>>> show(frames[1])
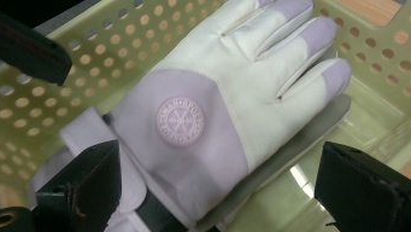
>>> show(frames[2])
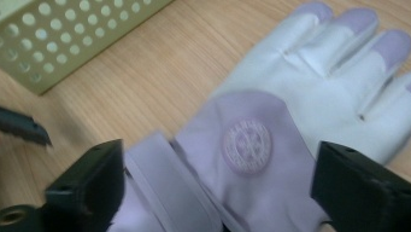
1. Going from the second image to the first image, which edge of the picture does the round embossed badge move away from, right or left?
right
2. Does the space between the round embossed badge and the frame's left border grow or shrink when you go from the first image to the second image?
grow
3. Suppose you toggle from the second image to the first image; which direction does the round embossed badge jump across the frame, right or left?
left
